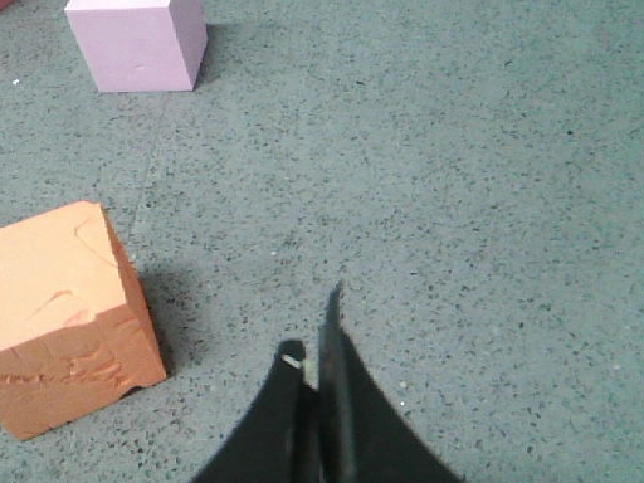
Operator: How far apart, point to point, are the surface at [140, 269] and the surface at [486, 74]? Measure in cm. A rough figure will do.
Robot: 24 cm.
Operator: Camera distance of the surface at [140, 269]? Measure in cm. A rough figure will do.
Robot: 31 cm.
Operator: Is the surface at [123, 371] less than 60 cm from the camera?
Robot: Yes.
